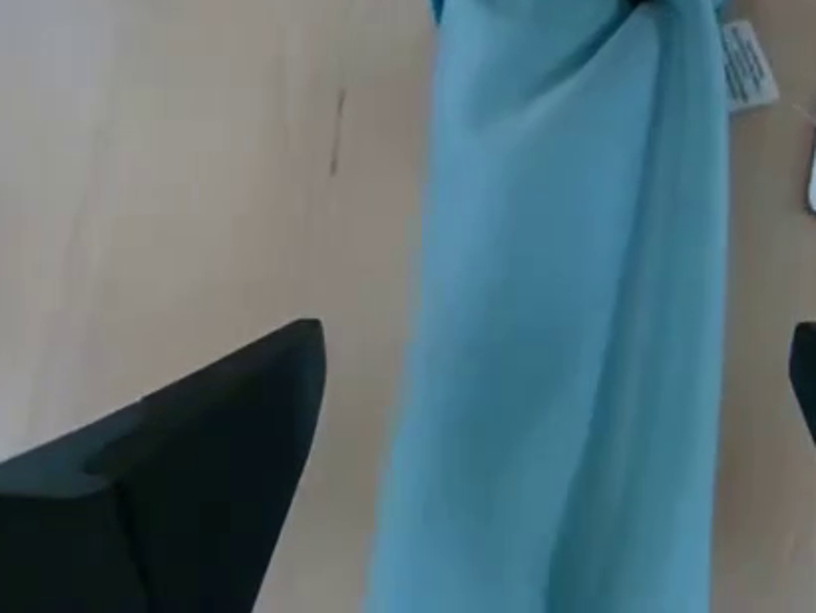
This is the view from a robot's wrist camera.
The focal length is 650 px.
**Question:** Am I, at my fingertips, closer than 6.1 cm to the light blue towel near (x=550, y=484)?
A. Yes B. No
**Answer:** A

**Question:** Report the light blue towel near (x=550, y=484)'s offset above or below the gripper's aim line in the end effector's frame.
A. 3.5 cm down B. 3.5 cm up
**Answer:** A

